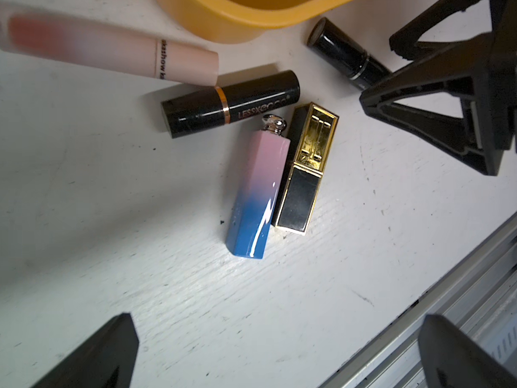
(1) How far does the hand have to reach forward to get level with the pale pink tube @ column 28, row 32?
Options: 1.5 cm | 7.0 cm | 3.2 cm
Solution: 7.0 cm
(2) How far should the hand move laterally to line up with the pale pink tube @ column 28, row 32?
Options: left 11.0 cm | right 11.0 cm
Solution: left 11.0 cm
(3) To get the pale pink tube @ column 28, row 32 straight ahead of the gripper, up or down in its camera view?
Options: up | down
Solution: up
